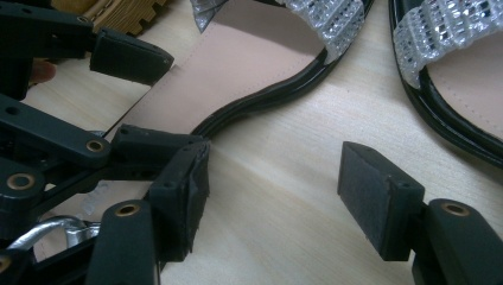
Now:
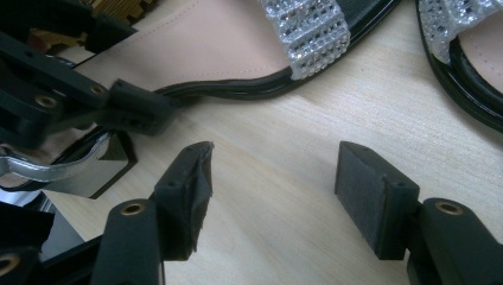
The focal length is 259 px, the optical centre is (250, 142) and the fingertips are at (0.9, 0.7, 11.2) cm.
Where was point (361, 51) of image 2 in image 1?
[346, 74]
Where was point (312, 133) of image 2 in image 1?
[303, 148]
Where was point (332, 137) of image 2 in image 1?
[321, 152]
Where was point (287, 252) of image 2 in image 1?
[281, 258]
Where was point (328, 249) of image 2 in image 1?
[318, 255]
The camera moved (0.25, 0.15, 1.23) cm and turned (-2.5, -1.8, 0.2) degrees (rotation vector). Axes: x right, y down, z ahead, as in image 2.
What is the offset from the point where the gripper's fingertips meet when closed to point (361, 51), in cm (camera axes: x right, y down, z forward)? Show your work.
Match in image 1: (346, 74)
Lens distortion: small
Corrected for the turn = (346, 74) rotated by (2.5, 1.8, -0.2) degrees = (356, 60)
Shift in y = 60 - 51 = 9 px, too small to triangulate
Depth by eye ≈ 13.2 cm
Right of the camera = (x - centre x) × depth / focal length = (361 - 250) × 13.2 / 259 = 5.7 cm
Down from the camera = (y - centre y) × depth / focal length = (51 - 142) × 13.2 / 259 = -4.6 cm
Offset = (right, down, depth) - fingertips = (5.7, -4.6, 13.2) - (0.9, 0.7, 11.2) = (4.8, -5.3, 2.0) cm
Between the fingers? no
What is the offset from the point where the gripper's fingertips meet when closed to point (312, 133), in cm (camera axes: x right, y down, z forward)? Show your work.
Match in image 1: (303, 148)
Lens distortion: small
Corrected for the turn = (303, 148) rotated by (2.5, 1.8, -0.2) degrees = (312, 136)
Shift in y = 136 - 133 = 3 px, too small to triangulate
Depth by eye ≈ 13.2 cm
Right of the camera = (x - centre x) × depth / focal length = (312 - 250) × 13.2 / 259 = 3.2 cm
Down from the camera = (y - centre y) × depth / focal length = (133 - 142) × 13.2 / 259 = -0.5 cm
Offset = (right, down, depth) - fingertips = (3.2, -0.5, 13.2) - (0.9, 0.7, 11.2) = (2.3, -1.2, 2.0) cm
Between the fingers? no
